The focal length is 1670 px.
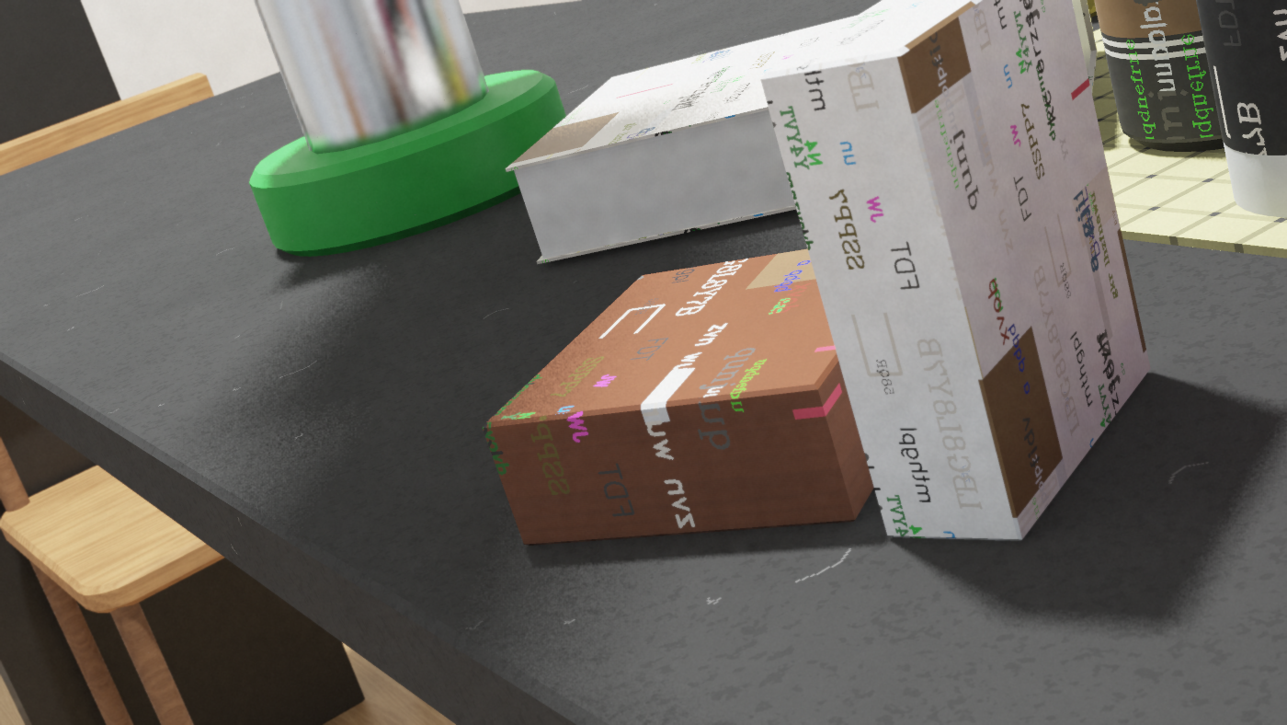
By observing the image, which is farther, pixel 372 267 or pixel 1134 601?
pixel 372 267

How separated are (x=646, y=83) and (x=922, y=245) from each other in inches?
13.66

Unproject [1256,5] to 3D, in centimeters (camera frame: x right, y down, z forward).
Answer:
(13.3, -7.7, 36.2)

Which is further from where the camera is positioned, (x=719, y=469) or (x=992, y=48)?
(x=719, y=469)

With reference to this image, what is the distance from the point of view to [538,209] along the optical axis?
0.54 m

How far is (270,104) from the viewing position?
1.20 metres

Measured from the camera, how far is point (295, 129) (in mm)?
1038

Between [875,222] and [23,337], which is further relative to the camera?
[23,337]

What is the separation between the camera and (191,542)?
5.438 ft

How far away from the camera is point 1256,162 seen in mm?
380

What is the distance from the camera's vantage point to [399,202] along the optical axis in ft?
2.10

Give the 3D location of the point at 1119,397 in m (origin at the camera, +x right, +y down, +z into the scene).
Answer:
(0.090, 0.007, 0.316)

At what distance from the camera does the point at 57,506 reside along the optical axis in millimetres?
1899

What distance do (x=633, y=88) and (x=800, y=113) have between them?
0.34m

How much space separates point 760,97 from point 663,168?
37mm

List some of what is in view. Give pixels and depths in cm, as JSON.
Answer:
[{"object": "box", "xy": [688, 413], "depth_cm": 31.1}]

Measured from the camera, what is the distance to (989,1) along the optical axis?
0.28 m

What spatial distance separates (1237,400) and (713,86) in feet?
0.93
